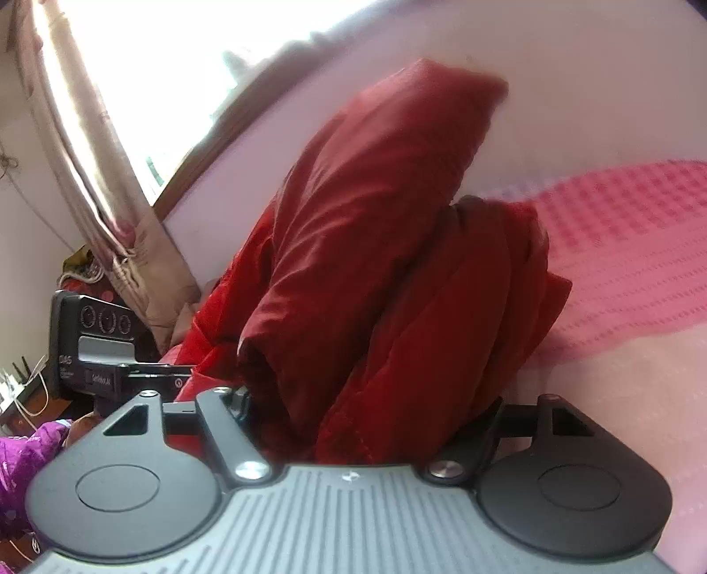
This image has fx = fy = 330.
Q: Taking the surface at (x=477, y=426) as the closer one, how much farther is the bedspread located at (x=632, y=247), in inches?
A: 5.2 inches.
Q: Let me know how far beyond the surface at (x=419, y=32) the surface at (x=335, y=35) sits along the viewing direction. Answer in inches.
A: 2.2 inches.
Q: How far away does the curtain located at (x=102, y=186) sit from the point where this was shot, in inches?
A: 32.8 inches.
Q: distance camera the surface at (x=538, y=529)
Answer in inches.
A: 1.4 inches.
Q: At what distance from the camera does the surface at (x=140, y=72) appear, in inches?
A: 29.6 inches.
